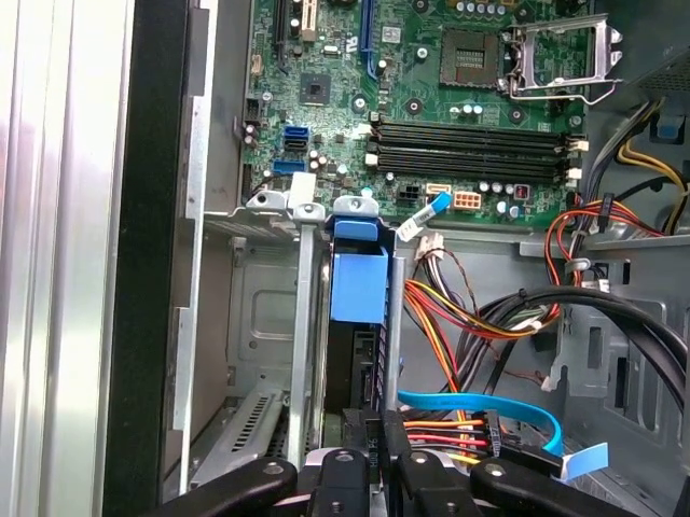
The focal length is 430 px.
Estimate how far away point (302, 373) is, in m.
0.17
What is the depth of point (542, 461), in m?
0.12
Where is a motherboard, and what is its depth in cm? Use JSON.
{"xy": [380, 97], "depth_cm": 30.8}
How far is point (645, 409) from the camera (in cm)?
29.6
